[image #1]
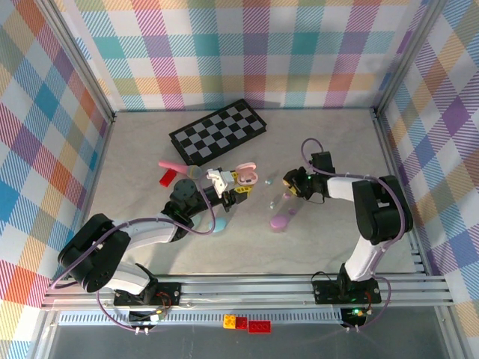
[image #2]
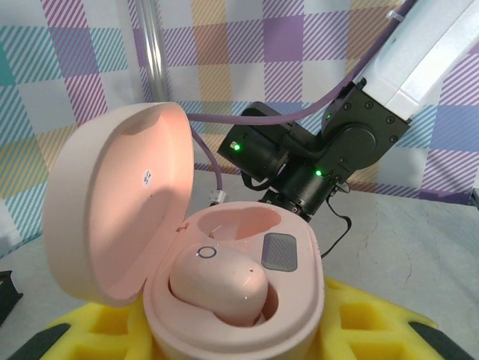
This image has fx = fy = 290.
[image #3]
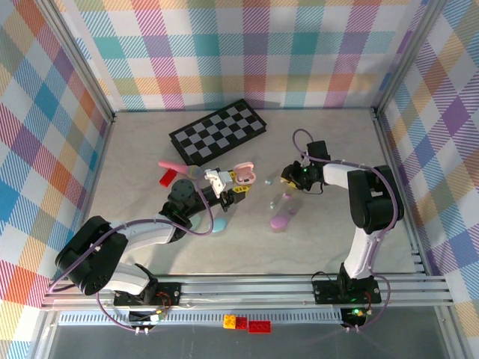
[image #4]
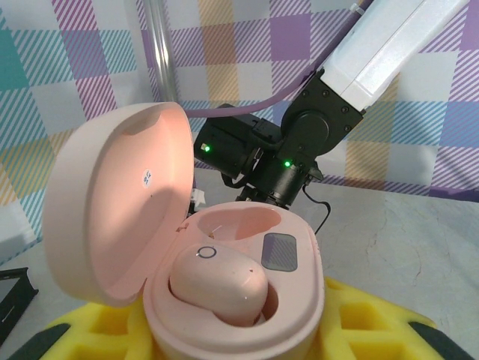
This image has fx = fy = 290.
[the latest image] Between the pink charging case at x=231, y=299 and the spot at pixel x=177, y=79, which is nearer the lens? The pink charging case at x=231, y=299.
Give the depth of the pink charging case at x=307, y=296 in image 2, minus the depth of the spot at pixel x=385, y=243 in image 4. -15.1 in.
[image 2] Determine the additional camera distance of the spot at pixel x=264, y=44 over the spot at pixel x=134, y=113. 23.2 in.
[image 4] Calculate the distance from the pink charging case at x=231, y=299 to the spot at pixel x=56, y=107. 24.4 in.
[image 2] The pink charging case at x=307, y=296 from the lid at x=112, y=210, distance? 1.8 in.
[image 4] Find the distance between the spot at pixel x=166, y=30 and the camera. 29.2 in.
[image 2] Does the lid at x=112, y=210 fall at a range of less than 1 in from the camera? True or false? False.
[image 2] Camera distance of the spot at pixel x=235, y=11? 25.4 in.
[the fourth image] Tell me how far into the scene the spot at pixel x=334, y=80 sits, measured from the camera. 9.8 in.
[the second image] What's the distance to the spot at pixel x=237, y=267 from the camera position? 2.3 in.
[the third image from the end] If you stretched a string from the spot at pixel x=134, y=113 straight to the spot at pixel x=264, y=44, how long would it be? 26.0 in.
